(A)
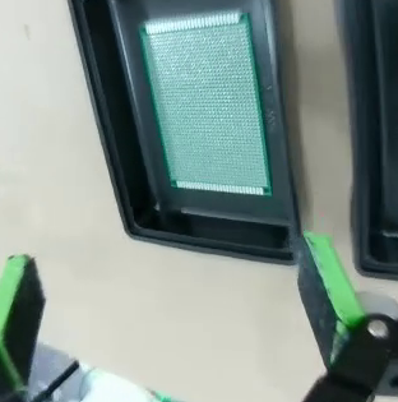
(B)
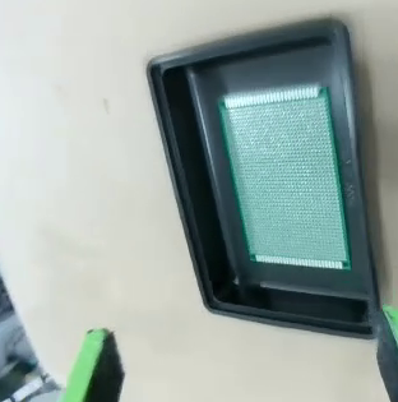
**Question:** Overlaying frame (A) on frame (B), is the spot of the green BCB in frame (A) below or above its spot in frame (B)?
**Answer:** above

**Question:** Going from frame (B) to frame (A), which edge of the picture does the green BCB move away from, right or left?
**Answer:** right

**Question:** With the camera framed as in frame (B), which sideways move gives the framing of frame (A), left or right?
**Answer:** right

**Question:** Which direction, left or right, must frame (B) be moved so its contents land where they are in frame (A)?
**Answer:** left

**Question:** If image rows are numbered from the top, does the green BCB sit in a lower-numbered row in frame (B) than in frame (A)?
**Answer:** no

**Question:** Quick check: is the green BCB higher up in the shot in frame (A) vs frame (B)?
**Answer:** yes

